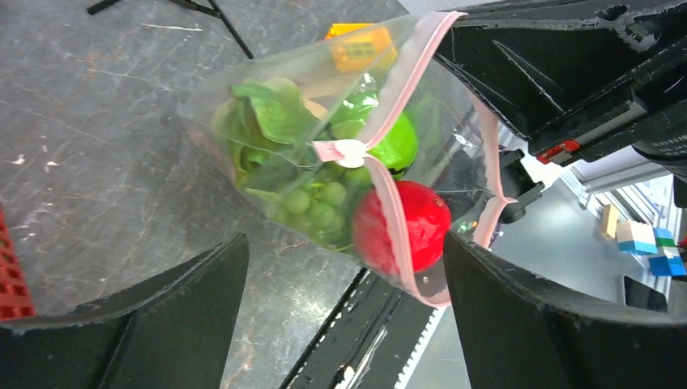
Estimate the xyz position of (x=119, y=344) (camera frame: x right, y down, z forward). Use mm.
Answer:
(-43, 28, 64)

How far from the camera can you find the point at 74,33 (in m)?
0.393

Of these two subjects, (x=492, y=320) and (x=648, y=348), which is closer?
(x=648, y=348)

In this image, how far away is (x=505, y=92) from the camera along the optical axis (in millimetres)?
181

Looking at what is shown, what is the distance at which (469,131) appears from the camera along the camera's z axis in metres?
0.243

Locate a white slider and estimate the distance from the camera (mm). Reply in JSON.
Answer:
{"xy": [350, 151], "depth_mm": 176}

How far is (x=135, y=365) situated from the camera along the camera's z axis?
0.069m

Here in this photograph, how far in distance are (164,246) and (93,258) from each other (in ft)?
0.208

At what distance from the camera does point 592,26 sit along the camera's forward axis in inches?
5.44

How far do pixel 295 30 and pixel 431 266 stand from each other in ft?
1.423

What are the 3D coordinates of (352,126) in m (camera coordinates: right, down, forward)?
(0.002, -0.035, 0.181)

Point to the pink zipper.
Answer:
(403, 235)

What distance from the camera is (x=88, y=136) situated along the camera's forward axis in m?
0.370

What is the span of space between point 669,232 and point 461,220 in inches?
30.88

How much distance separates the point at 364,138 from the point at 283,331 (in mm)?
302

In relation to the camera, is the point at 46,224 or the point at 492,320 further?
the point at 46,224

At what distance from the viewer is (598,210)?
72.3cm

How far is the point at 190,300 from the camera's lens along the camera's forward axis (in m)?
0.093

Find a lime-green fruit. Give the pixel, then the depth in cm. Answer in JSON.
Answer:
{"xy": [397, 146], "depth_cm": 25.3}

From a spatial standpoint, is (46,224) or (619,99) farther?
(46,224)
